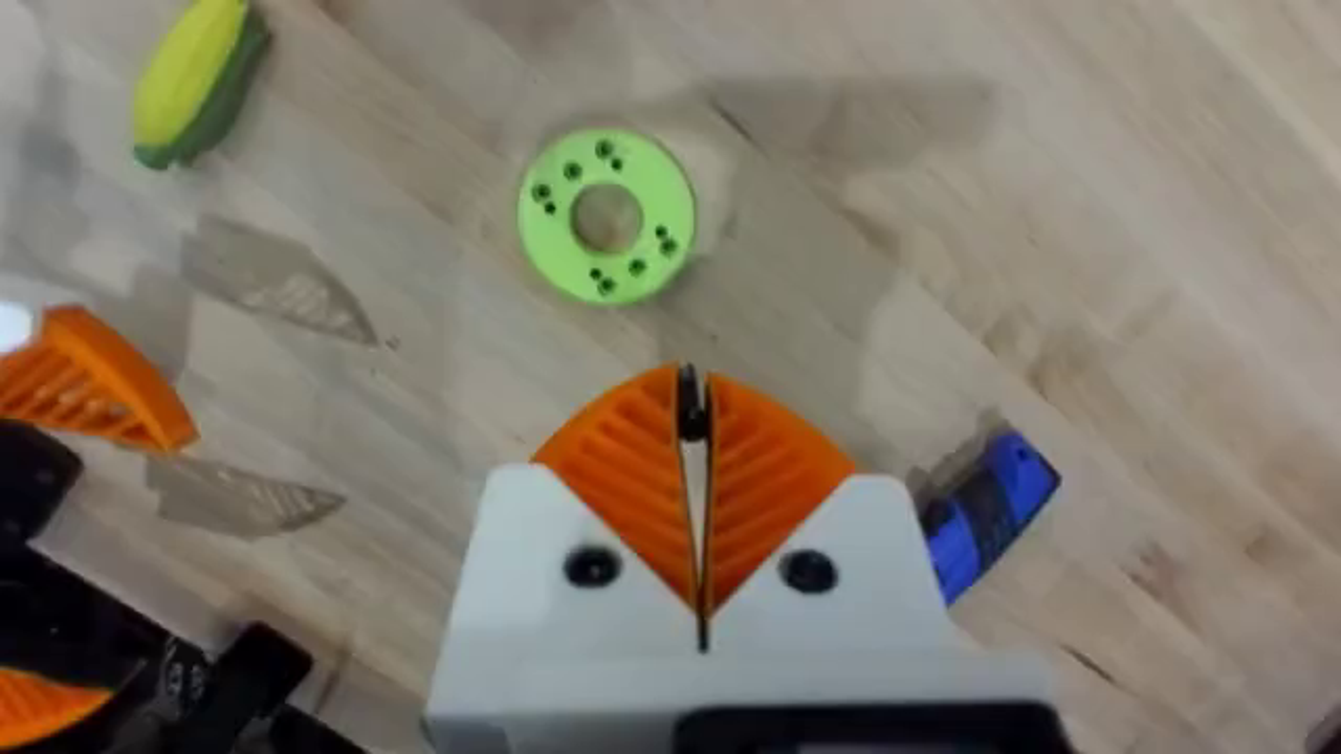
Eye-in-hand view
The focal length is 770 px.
The estimated width of the green disc is 0.088 meters.
